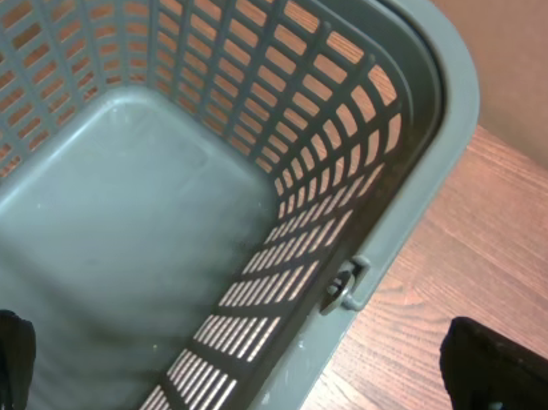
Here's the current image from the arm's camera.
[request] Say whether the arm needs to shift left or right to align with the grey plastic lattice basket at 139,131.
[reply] left
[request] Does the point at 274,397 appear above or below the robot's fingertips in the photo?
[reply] below
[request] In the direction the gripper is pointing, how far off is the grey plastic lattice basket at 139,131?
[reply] 37.1 centimetres
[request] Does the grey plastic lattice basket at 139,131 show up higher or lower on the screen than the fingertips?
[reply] higher
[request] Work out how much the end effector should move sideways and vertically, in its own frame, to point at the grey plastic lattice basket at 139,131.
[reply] left by 10.1 centimetres and down by 8.2 centimetres
